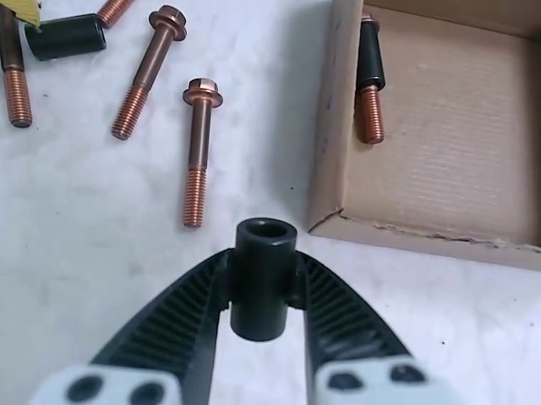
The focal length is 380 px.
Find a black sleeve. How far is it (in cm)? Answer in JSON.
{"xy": [264, 248], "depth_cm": 11.5}
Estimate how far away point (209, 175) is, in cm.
19.6
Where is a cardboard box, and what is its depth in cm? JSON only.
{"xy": [465, 136], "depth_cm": 21.8}
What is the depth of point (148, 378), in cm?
7.4
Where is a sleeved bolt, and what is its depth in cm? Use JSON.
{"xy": [368, 80], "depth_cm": 20.2}
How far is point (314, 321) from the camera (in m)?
0.10
